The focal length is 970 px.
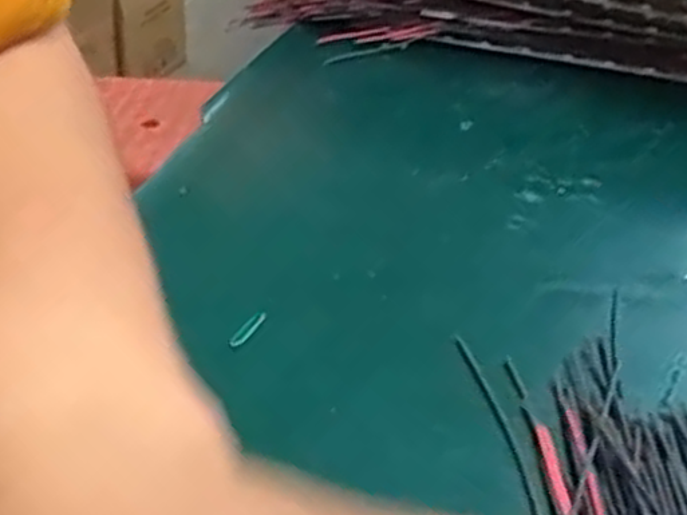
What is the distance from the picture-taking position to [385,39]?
59.3 centimetres

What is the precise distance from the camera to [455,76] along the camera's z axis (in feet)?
1.843

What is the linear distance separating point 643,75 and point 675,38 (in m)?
0.031

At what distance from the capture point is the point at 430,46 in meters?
0.599

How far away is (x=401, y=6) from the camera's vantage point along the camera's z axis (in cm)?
60.1

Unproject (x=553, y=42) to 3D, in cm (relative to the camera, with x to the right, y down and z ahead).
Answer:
(12.5, -12.8, 57.5)

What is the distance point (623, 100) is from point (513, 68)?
0.221ft

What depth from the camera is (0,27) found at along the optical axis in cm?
25.5

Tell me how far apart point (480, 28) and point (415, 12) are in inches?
1.66

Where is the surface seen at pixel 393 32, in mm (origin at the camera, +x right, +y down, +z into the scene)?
(31, -141, 603)

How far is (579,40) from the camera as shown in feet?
1.868

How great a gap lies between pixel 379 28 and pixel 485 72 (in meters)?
0.074

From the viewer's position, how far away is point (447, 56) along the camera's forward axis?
0.590 metres

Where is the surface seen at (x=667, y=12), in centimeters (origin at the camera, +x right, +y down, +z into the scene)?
(17.6, -13.3, 52.3)

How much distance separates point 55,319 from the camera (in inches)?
7.28

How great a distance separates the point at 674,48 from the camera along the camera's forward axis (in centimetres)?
55.7

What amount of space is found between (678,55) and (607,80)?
42mm
